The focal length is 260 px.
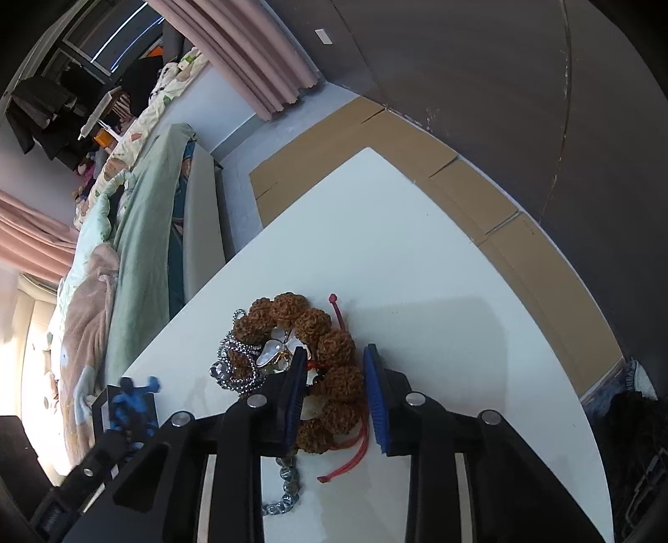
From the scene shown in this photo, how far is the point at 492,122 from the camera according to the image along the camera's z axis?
0.410 meters

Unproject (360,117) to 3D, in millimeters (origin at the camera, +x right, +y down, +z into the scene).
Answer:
(115, -721, 931)

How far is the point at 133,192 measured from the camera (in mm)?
670

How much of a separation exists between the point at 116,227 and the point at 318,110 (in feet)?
3.630

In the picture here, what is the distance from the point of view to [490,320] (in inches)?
4.16

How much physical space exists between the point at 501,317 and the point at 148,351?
0.350m

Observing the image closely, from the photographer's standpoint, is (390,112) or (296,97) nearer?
(390,112)

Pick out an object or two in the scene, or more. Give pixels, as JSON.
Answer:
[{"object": "blue braided bracelet", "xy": [130, 401]}]

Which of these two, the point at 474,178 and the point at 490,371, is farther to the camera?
the point at 474,178

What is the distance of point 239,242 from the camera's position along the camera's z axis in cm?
98.9

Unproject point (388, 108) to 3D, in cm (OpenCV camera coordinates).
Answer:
(22.7, -74.0, 87.2)

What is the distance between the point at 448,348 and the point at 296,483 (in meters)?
0.119

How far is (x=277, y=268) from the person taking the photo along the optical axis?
185 millimetres

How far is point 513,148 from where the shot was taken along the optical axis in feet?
1.333

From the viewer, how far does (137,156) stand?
1105 mm

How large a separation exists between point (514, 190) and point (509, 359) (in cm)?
62.8

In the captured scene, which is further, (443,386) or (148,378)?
(148,378)

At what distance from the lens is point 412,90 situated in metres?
0.611
